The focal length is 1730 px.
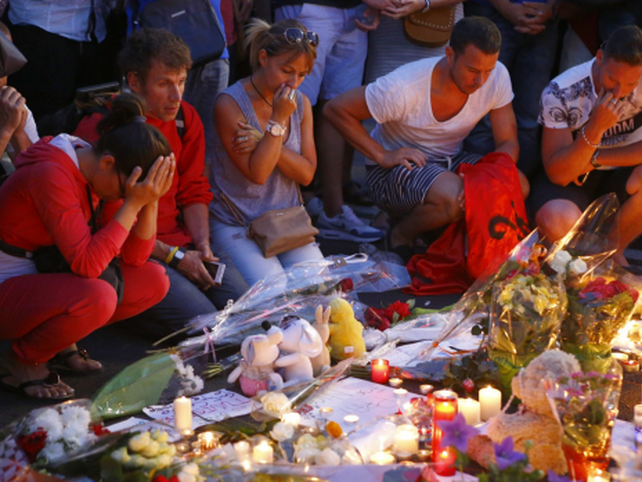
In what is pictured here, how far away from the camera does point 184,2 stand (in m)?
8.74

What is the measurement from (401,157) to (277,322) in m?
2.35

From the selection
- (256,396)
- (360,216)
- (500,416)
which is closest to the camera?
(500,416)

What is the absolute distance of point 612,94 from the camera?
853cm

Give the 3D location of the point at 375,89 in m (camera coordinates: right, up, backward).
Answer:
(0.29, 0.81, -9.23)

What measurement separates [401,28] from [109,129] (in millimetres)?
4466

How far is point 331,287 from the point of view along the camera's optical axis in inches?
304

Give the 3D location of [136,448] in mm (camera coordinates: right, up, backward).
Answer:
(-418, -468, -3909)

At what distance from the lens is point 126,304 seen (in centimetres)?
677

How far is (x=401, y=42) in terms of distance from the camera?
10494 mm

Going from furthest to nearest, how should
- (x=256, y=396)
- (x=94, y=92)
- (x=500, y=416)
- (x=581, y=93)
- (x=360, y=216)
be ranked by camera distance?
(x=360, y=216) → (x=581, y=93) → (x=94, y=92) → (x=256, y=396) → (x=500, y=416)

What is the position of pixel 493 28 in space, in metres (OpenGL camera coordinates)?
(0.85, 1.05, -8.54)

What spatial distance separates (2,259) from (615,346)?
2.54 m

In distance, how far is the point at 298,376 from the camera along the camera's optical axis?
631 centimetres

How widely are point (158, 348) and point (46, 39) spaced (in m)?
2.20

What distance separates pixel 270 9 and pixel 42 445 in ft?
21.8

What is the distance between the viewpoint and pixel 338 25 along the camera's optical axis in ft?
34.2

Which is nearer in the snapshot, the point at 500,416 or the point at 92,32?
the point at 500,416

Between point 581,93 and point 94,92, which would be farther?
point 581,93

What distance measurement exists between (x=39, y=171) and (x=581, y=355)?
78.2 inches

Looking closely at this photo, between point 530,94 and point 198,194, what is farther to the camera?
point 530,94

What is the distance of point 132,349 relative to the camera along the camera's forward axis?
7.32 m

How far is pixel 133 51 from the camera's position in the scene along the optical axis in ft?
24.4
